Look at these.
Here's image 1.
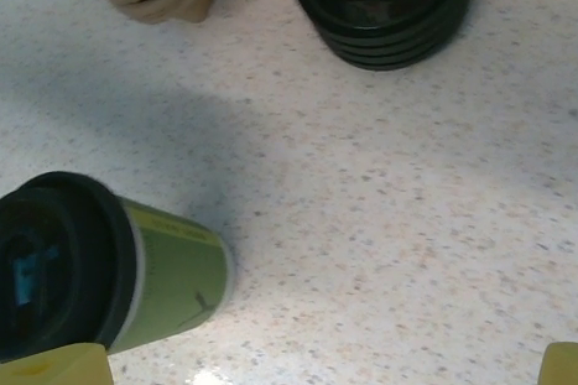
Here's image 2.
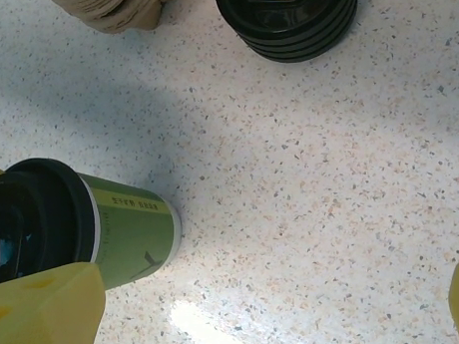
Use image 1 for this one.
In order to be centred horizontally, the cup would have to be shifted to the right.
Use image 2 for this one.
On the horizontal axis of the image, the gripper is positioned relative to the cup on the right.
